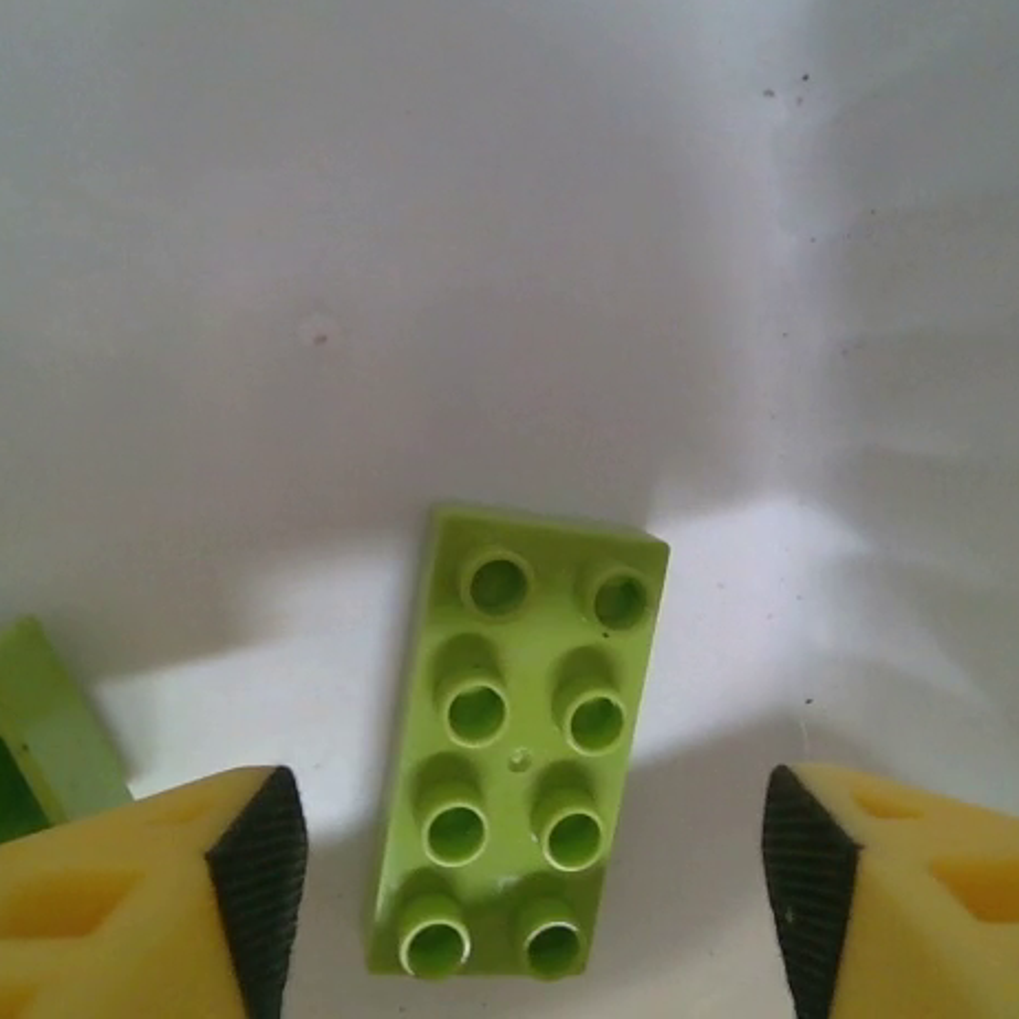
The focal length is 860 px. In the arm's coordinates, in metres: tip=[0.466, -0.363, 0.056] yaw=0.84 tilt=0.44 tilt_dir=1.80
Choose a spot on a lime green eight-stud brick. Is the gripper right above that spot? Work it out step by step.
Lime green eight-stud brick: at (521, 766)
Where the gripper would land: (499, 749)
Offset right in the image ≈ 0.003 m
Offset up in the image ≈ -0.003 m
Image right, in the arm's axes = (cos(yaw), sin(yaw)) = (cos(0.84), sin(0.84)) = (0.667, 0.745)
Image up, in the arm's axes = (-sin(yaw), cos(yaw)) = (-0.745, 0.667)
Move = offset right * image right + offset up * image up = 0.003 * (0.667, 0.745) + (-0.003) * (-0.745, 0.667) = (0.004, 0.000) m
Target = tip + move = (0.466, -0.363) + (0.004, 0.000) = (0.470, -0.363) m
Length of the move = sqrt(0.004^2 + 0.000^2) = 0.004 m
Lined up (within 0.02 m)? 0.004 < 0.02, so yes
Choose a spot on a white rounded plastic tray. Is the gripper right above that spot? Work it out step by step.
White rounded plastic tray: at (468, 226)
Where the gripper would land: (499, 749)
Offset right in the image ≈ -0.001 m
Offset up in the image ≈ 0.067 m
Image right, in the arm's axes = (cos(yaw), sin(yaw)) = (cos(0.84), sin(0.84)) = (0.667, 0.745)
Image up, in the arm's axes = (-sin(yaw), cos(yaw)) = (-0.745, 0.667)
Move = offset right * image right + offset up * image up = -0.001 * (0.667, 0.745) + 0.067 * (-0.745, 0.667) = (-0.051, 0.044) m
Target = tip + move = (0.466, -0.363) + (-0.051, 0.044) = (0.415, -0.319) m
Length of the move = sqrt((-0.051)^2 + 0.044^2) = 0.067 m
Lined up (within 0.02 m)? 0.067 >= 0.02, so no
